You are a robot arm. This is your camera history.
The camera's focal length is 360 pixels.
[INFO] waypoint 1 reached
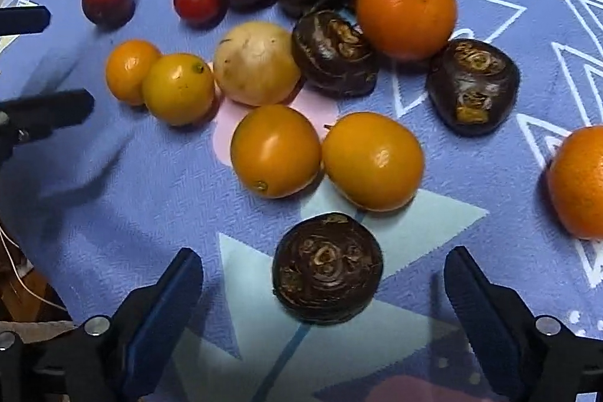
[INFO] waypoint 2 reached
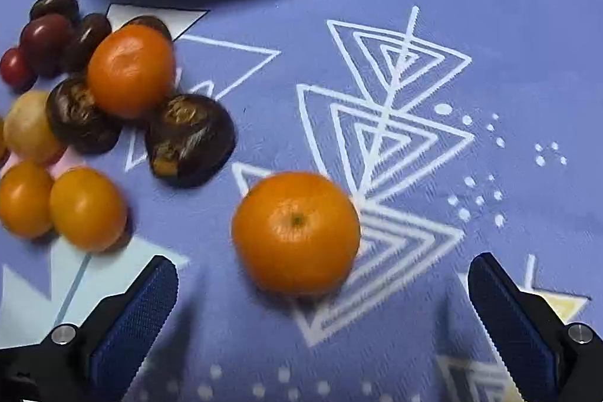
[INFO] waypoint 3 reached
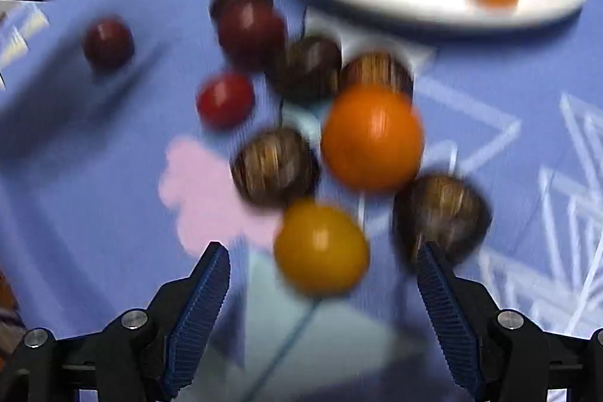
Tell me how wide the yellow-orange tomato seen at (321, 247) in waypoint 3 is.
approx. 4 cm
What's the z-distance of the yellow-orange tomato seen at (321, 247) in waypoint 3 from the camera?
approx. 13 cm
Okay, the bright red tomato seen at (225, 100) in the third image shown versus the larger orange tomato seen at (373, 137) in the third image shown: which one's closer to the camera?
the larger orange tomato
